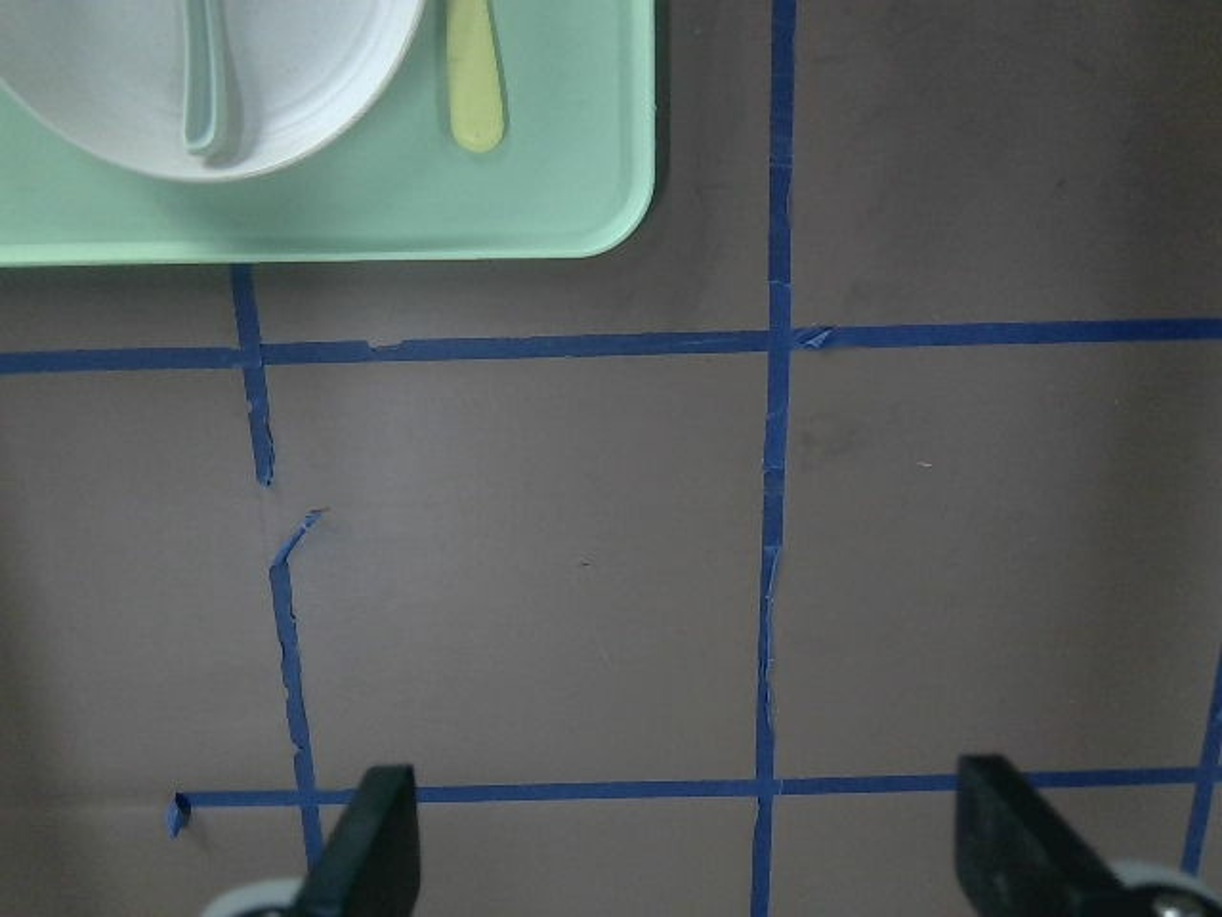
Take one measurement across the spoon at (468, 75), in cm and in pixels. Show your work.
Physical span ≈ 2.2 cm
Edge pixels: (447, 77), (498, 74)
Span in the image = √((498 − 447)² + (77 − 74)²) = 51 px
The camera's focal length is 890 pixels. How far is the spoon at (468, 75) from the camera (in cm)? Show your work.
Distance = focal length × physical span / span in the image = 890 × 2.2 / 51 = 38.4 cm
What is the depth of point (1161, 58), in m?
0.378
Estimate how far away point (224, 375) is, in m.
0.412
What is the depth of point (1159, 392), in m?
0.419
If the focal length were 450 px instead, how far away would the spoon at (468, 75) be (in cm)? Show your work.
Distance = focal length × physical span / span in the image = 450 × 2.2 / 51 = 19.4 cm
